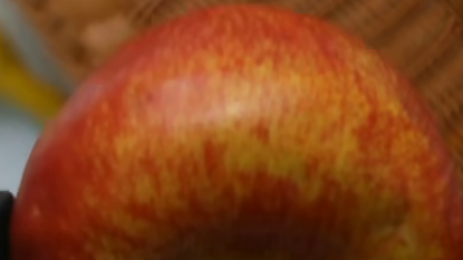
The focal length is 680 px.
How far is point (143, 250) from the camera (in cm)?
9.7
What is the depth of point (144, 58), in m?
0.107
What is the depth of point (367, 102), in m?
0.101
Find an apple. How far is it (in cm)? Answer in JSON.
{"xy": [247, 156], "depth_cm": 9.4}
